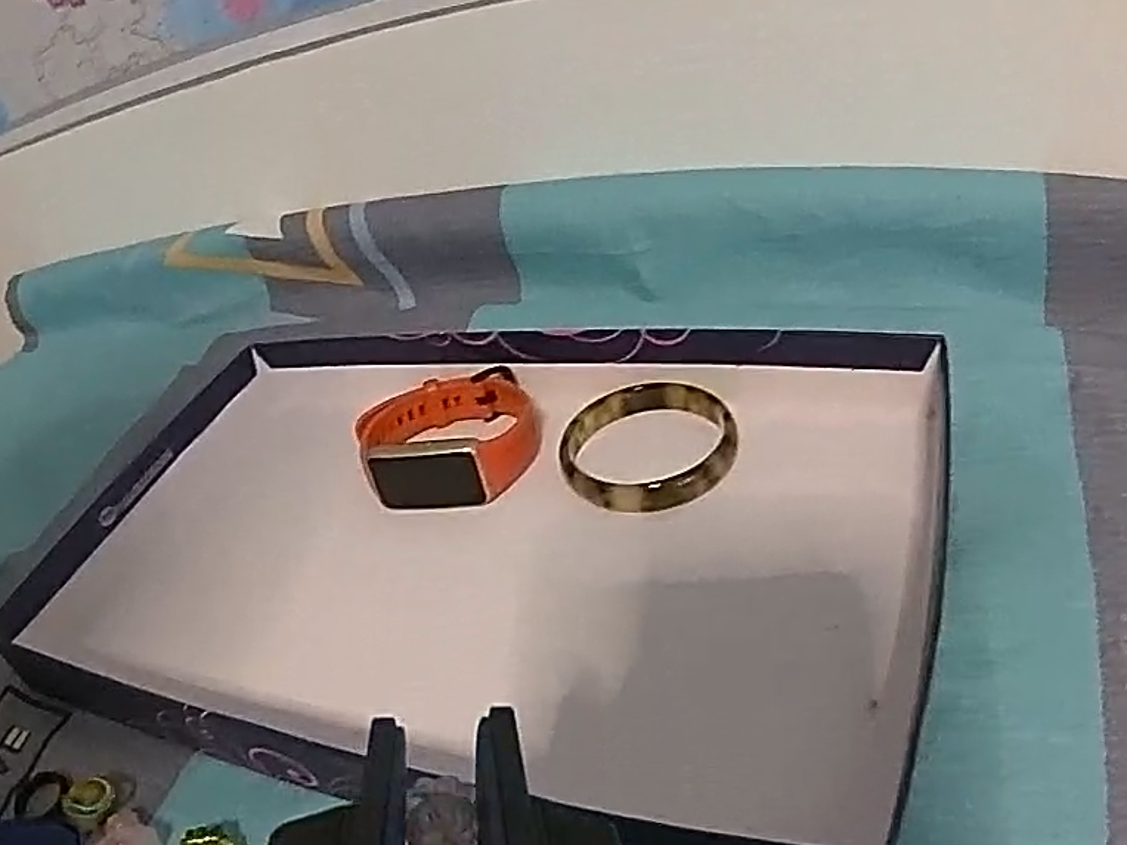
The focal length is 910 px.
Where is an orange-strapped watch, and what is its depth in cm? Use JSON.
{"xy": [408, 469], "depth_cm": 31.0}
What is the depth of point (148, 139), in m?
0.513
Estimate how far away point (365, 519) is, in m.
0.327
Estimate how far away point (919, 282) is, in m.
0.335
